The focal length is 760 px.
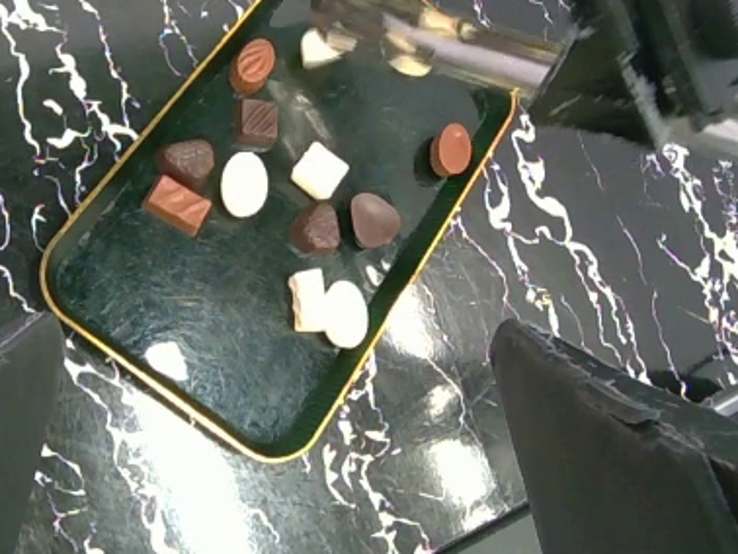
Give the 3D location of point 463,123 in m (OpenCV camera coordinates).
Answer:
(0.065, -0.107, 0.537)

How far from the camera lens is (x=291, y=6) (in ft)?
1.619

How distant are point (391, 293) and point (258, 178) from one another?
0.356ft

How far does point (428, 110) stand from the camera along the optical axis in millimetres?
526

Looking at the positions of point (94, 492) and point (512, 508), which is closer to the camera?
point (94, 492)

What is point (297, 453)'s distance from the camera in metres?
0.424

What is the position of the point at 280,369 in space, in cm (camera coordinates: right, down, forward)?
(-5.3, 5.4, 45.0)

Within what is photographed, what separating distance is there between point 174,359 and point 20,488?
30.6 centimetres

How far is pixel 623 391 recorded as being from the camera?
0.363ft

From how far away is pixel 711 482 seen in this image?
8.6cm

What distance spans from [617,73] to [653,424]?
0.257 metres

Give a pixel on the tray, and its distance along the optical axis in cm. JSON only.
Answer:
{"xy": [129, 348], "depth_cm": 41.5}

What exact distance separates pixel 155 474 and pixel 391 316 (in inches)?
6.85

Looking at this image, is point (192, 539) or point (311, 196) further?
point (311, 196)

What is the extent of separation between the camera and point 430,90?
0.529 m

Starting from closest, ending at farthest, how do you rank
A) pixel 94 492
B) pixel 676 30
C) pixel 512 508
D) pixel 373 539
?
pixel 676 30, pixel 94 492, pixel 373 539, pixel 512 508

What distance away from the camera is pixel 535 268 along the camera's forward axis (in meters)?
0.547

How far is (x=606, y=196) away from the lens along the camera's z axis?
0.586 meters
